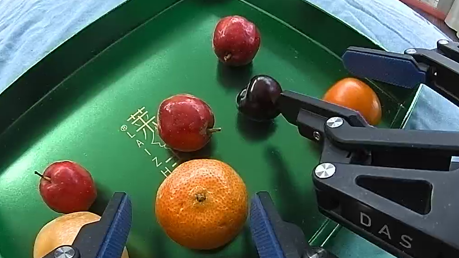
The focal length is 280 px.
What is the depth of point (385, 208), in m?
0.06
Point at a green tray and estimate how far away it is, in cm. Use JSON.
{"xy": [86, 105], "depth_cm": 20.1}
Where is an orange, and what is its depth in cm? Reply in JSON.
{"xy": [201, 206], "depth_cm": 11.9}
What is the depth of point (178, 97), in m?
0.16
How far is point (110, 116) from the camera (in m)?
0.19
